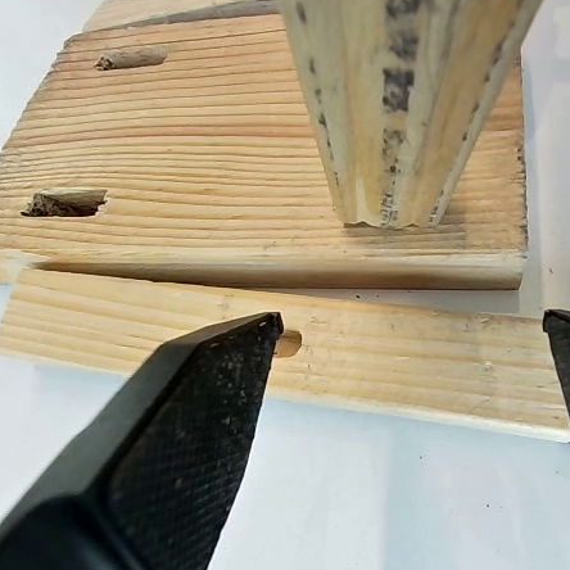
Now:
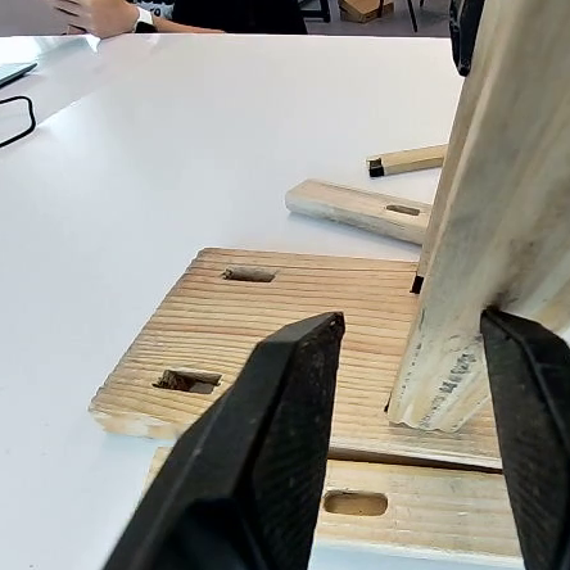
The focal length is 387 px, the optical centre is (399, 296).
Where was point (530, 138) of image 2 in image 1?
moved
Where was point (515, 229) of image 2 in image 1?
moved
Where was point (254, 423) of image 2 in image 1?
on the gripper
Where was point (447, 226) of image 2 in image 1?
moved
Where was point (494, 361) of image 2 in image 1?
on the gripper
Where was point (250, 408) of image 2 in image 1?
on the gripper
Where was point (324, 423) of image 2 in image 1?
on the gripper
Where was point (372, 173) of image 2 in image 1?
out of view
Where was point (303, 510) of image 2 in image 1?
on the gripper
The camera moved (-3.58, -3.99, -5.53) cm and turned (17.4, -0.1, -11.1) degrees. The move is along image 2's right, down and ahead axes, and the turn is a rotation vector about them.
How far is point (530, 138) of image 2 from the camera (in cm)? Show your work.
In image 1: it moved, so can't triangulate
Depth by eye ~ 6.3 cm
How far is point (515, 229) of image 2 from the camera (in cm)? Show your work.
In image 1: it moved, so can't triangulate
Depth by eye ~ 7.5 cm
